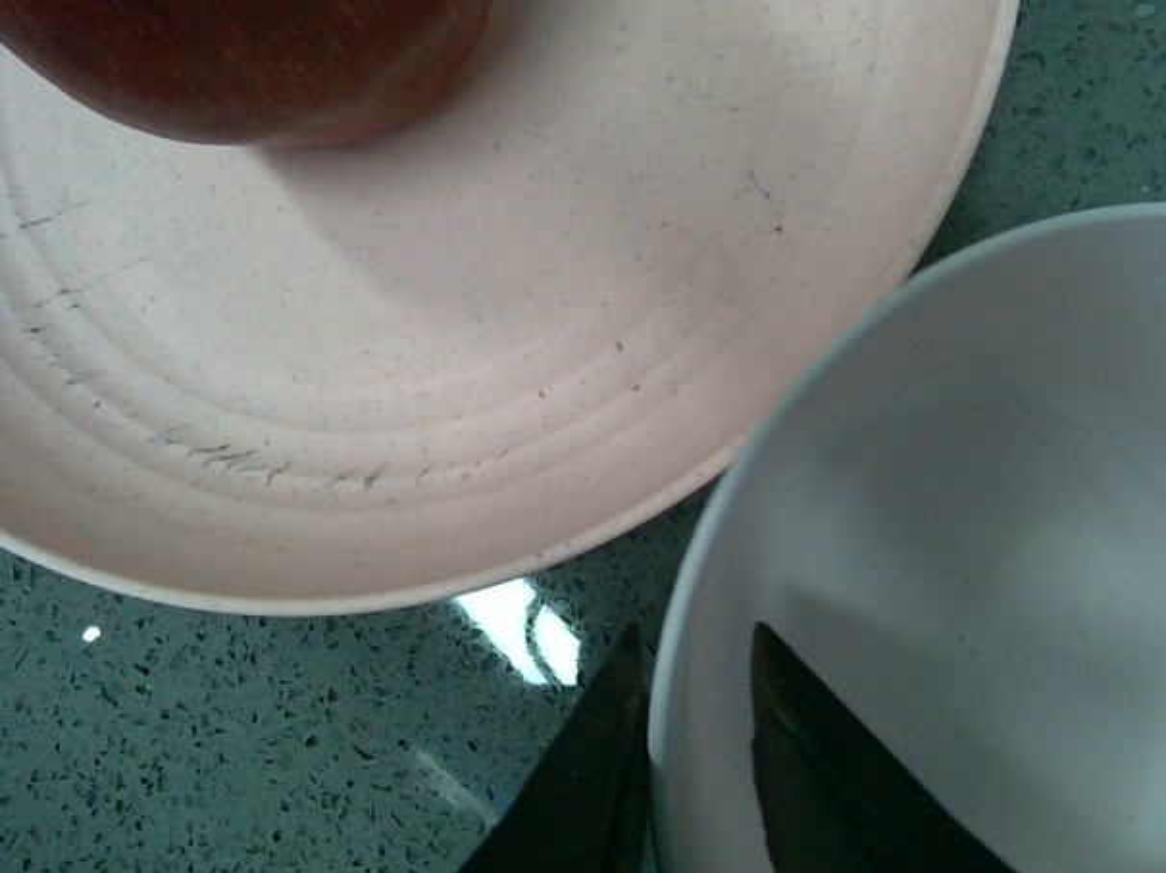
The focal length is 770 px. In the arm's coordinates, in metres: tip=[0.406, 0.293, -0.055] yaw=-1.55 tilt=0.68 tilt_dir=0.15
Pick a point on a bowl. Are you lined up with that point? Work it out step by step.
Bowl: pixel (976, 518)
Going straight down, the gripper lands at: (676, 642)
Offset right in the image ≈ 0.051 m
Offset up in the image ≈ 0.020 m
Image right, in the arm's axes = (cos(yaw), sin(yaw)) = (cos(-1.55), sin(-1.55)) = (0.021, -1.000)
Image up, in the arm's axes = (-sin(yaw), cos(yaw)) = (1.000, 0.021)
Move = offset right × image right + offset up × image up = 0.051 × (0.021, -1.000) + 0.020 × (1.000, 0.021) = (0.021, -0.051) m
Goal = tip + move = (0.406, 0.293) + (0.021, -0.051) = (0.427, 0.242) m
Distance to move = √(0.021² + (-0.051)²) = 0.055 m
Lined up (within 0.02 m)? 0.055 ≥ 0.02, so no
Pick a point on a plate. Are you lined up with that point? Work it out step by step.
Plate: pixel (399, 370)
Going straight down, the gripper lands at: (676, 642)
Offset right in the image ≈ -0.054 m
Offset up in the image ≈ 0.047 m
Image right, in the arm's axes = (cos(yaw), sin(yaw)) = (cos(-1.55), sin(-1.55)) = (0.021, -1.000)
Image up, in the arm's axes = (-sin(yaw), cos(yaw)) = (1.000, 0.021)
Move = offset right × image right + offset up × image up = -0.054 × (0.021, -1.000) + 0.047 × (1.000, 0.021) = (0.046, 0.055) m
Goal = tip + move = (0.406, 0.293) + (0.046, 0.055) = (0.452, 0.348) m
Distance to move = √(0.046² + 0.055²) = 0.072 m
Lined up (within 0.02 m)? 0.072 ≥ 0.02, so no
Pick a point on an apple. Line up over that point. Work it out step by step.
Apple: pixel (212, 72)
Going straight down, the gripper lands at: (676, 642)
Offset right in the image ≈ -0.059 m
Offset up in the image ≈ 0.071 m
Image right, in the arm's axes = (cos(yaw), sin(yaw)) = (cos(-1.55), sin(-1.55)) = (0.021, -1.000)
Image up, in the arm's axes = (-sin(yaw), cos(yaw)) = (1.000, 0.021)
Move = offset right × image right + offset up × image up = -0.059 × (0.021, -1.000) + 0.071 × (1.000, 0.021) = (0.070, 0.060) m
Goal = tip + move = (0.406, 0.293) + (0.070, 0.060) = (0.476, 0.353) m
Distance to move = √(0.070² + 0.060²) = 0.092 m
Already lined up (within 0.02 m)? 0.092 ≥ 0.02, so no
